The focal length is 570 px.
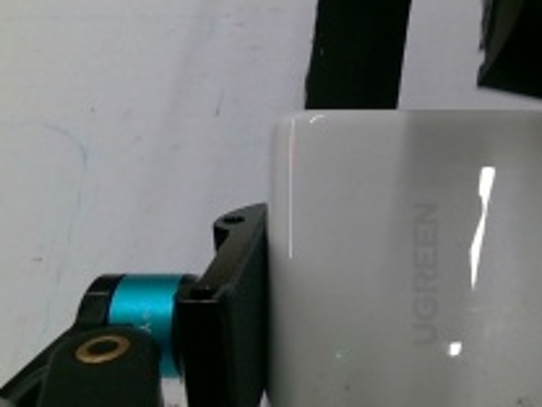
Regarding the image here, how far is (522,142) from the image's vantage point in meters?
0.08

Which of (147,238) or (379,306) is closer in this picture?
(379,306)

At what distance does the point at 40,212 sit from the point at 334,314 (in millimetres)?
248

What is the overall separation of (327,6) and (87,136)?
0.21 m

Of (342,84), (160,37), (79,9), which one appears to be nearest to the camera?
(342,84)

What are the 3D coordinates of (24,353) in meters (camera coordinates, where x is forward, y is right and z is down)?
(0.272, -0.109, 0.068)

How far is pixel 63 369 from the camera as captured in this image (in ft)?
0.23

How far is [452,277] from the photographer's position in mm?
85

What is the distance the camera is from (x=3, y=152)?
323 mm

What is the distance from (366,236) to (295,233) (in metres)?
0.01

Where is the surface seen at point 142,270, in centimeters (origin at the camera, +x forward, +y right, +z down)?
(27.7, -5.9, 3.2)

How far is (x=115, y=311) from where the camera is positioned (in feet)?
0.28

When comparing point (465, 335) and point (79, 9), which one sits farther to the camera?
point (79, 9)

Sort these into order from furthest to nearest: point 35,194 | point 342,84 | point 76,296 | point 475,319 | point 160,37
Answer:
point 160,37, point 35,194, point 76,296, point 342,84, point 475,319

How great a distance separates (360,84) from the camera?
142mm

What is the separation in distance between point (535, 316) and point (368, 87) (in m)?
0.08

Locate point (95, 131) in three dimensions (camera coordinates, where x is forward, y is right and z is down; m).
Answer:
(0.316, -0.090, -0.037)

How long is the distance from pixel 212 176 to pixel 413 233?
8.28 inches

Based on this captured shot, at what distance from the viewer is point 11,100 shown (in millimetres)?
337

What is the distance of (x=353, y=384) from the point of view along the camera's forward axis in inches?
3.38

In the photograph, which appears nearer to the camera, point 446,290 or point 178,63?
point 446,290

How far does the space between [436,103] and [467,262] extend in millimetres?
212

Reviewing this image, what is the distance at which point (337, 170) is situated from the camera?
9.2 centimetres
